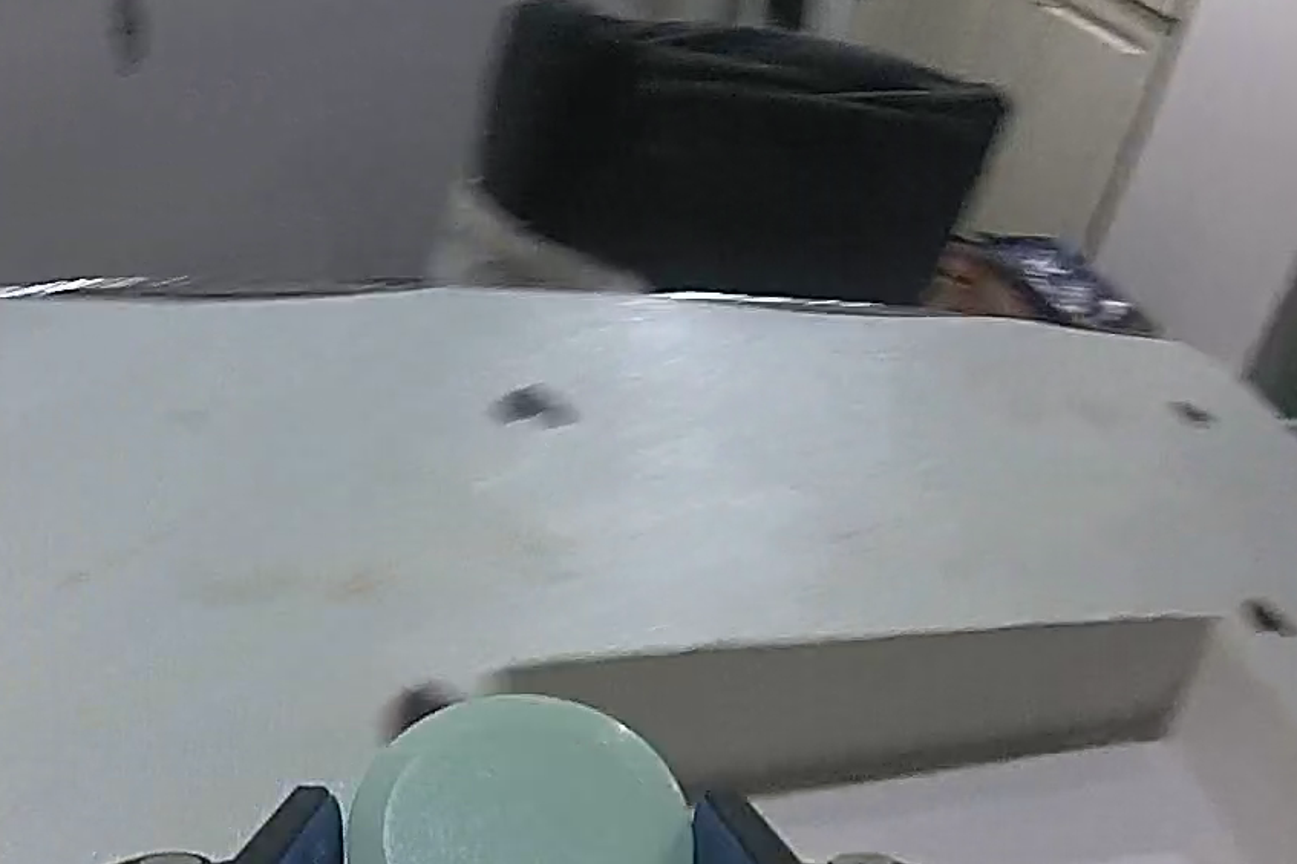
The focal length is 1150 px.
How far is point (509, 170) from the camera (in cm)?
66.3
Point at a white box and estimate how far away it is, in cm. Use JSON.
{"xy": [844, 697], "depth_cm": 31.5}
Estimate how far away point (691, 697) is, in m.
0.296
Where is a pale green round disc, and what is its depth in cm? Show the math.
Location: (516, 855)
Opposite edges: (345, 858), (692, 858)
Apparent size = 692 − 345 = 347 px
Physical size ≈ 4.1 cm
Distance from the camera = focal length × physical size ÷ apparent size = 1150 × 4.1 ÷ 347 = 13.6 cm
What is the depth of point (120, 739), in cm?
29.3
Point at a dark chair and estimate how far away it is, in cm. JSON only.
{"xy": [735, 166], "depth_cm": 67.7}
